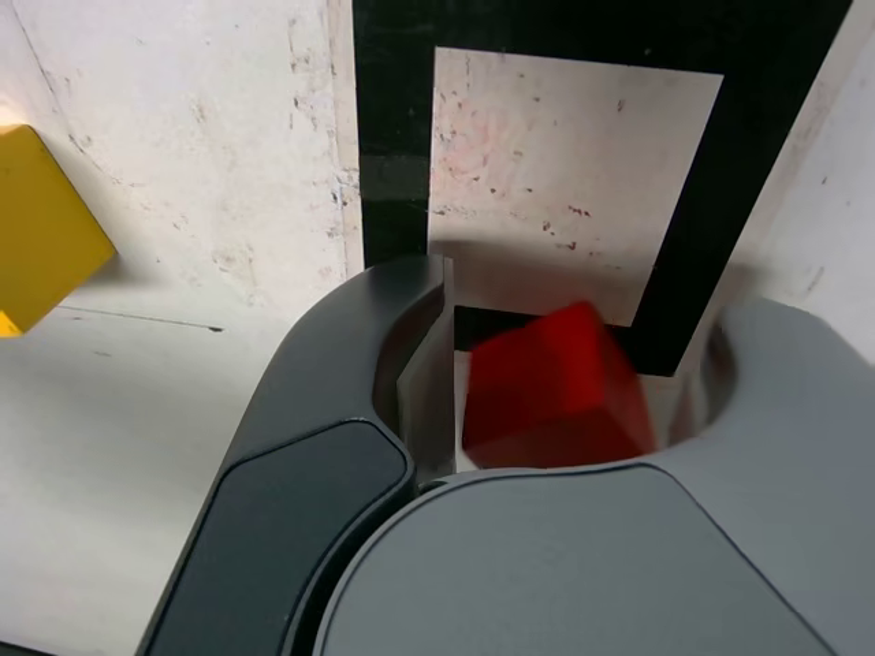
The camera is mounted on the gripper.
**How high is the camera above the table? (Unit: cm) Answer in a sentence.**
It's 12.5 centimeters up.

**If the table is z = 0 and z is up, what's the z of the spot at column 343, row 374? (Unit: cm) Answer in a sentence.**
It's 6.9 centimeters up.

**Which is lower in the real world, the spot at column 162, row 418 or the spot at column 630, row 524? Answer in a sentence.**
The spot at column 162, row 418 is lower.

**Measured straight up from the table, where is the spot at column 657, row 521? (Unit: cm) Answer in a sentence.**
It's 9.3 centimeters up.

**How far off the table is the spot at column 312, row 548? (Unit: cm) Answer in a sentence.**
It's 9.7 centimeters up.

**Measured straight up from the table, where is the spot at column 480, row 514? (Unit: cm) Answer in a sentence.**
It's 9.3 centimeters up.

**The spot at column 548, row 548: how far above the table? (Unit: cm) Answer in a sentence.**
Its height is 9.7 centimeters.

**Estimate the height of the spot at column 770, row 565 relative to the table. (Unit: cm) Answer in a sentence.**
It's 9.7 centimeters up.

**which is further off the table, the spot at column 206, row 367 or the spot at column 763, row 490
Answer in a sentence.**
The spot at column 763, row 490 is higher.

